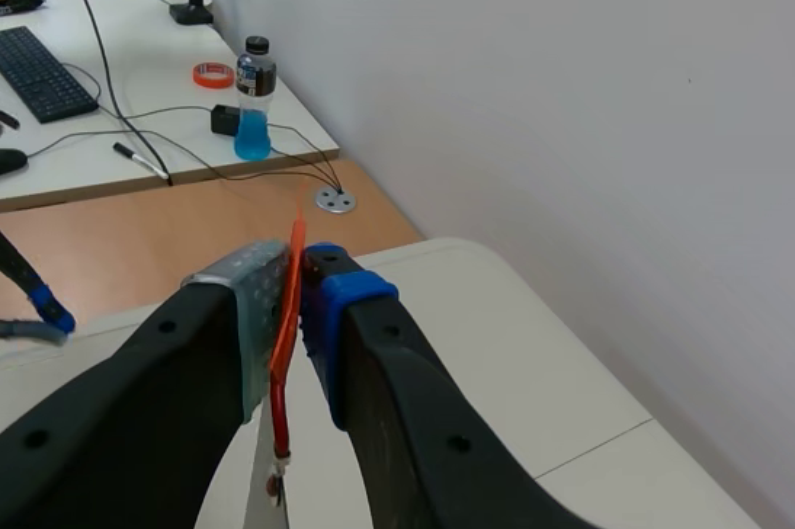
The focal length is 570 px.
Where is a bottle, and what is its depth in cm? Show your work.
Location: (253, 66)
Opposite edges: (253, 159), (257, 37)
Size in pixels = sqrt((257 - 253)^2 + (159 - 37)^2) = 122 px
True size: about 22.1 cm
Distance = focal length * true size / size in pixels = 570 * 22.1 / 122 = 103.3 cm
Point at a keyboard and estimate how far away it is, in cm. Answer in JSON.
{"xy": [47, 87], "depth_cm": 109.6}
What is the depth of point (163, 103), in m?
1.146
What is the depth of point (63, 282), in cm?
78.0
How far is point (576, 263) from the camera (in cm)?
71.2
